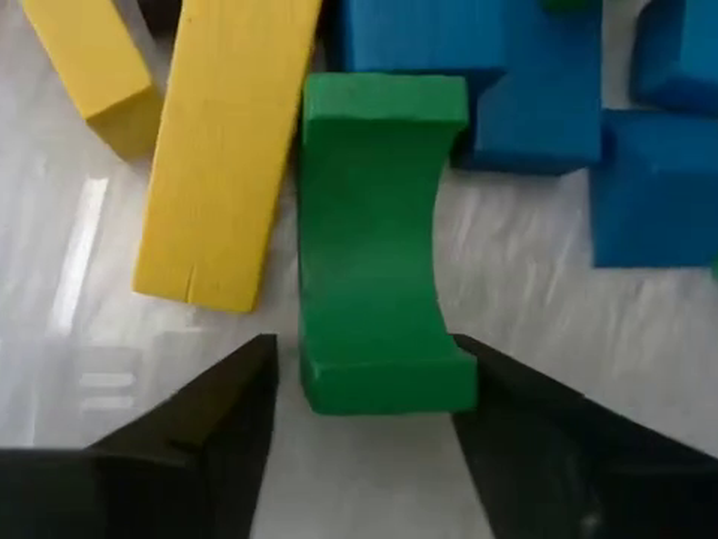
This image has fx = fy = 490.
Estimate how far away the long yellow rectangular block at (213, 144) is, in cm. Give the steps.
True span: about 2.3 cm
Edges: (158, 134), (288, 158)
Span in pixels = sqrt((288 - 158)^2 + (158 - 134)^2) = 132 px
Distance from the camera = focal length * true span / span in pixels = 490 * 2.3 / 132 = 8.5 cm
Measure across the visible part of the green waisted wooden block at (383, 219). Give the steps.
True span: about 5.4 cm
Edges: (380, 73), (389, 413)
Span in pixels = sqrt((389 - 380)^2 + (413 - 73)^2) = 340 px
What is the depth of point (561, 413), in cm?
6.7
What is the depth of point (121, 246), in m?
0.109
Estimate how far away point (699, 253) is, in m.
0.112
